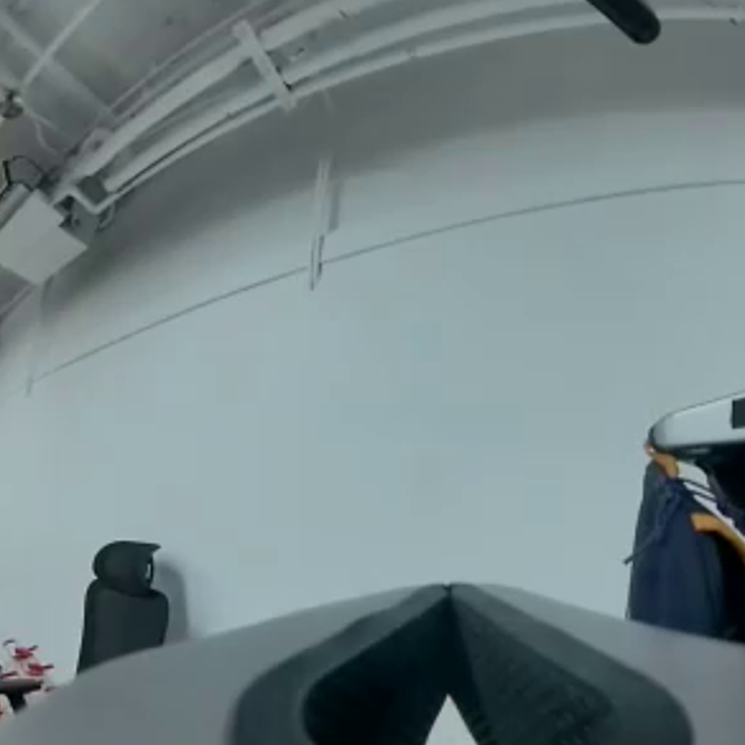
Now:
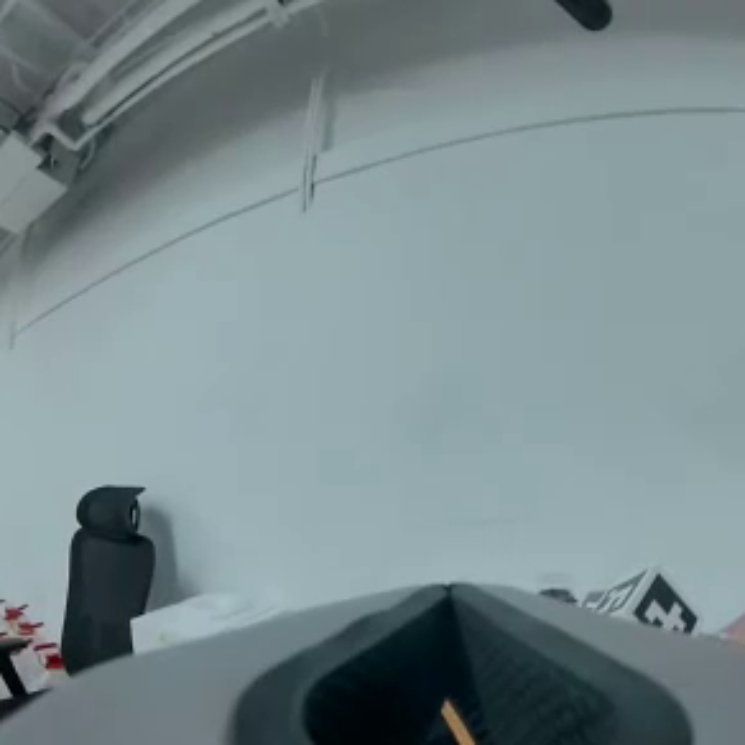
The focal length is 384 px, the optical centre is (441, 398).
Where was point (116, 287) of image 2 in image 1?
[133, 348]
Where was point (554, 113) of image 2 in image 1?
[542, 197]
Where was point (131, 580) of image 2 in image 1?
[144, 632]
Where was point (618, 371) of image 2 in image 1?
[599, 448]
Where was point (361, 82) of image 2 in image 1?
[364, 164]
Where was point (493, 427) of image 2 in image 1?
[484, 501]
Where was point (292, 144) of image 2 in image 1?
[300, 222]
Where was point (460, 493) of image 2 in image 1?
[453, 562]
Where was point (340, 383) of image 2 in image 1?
[344, 457]
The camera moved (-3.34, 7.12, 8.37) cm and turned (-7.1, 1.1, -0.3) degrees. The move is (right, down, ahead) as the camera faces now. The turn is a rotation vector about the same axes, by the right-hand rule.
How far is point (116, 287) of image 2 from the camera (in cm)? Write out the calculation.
Match in image 1: (133, 348)
Lens distortion: too large to triangulate
Depth ≈ 144.1 cm
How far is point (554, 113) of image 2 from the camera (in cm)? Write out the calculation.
Match in image 1: (542, 197)
Lens distortion: too large to triangulate
Depth ≈ 98.3 cm
